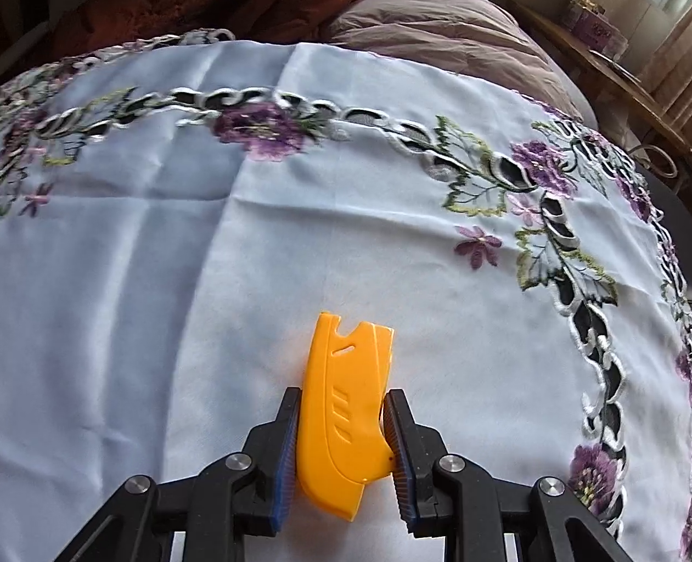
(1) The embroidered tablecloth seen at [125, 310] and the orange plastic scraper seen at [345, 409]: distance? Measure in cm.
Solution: 10.4
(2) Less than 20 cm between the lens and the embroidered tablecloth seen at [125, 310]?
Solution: yes
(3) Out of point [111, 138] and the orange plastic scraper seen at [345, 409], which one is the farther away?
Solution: point [111, 138]
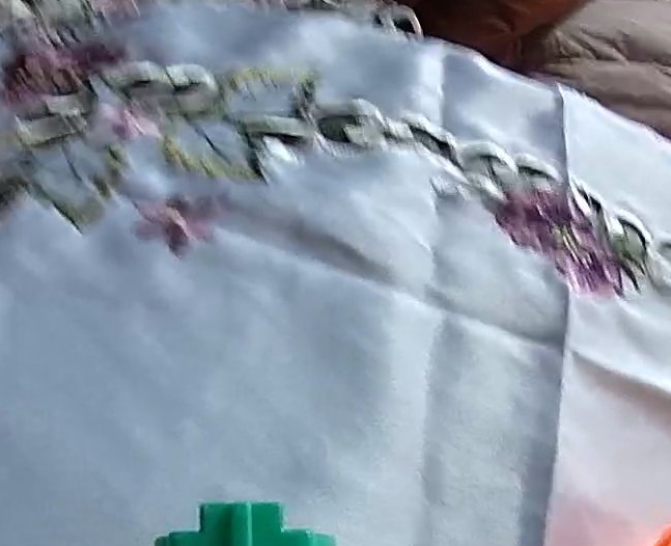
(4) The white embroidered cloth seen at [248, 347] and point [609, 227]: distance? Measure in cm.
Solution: 17.6
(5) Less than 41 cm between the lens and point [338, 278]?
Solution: yes
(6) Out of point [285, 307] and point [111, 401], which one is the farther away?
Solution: point [285, 307]
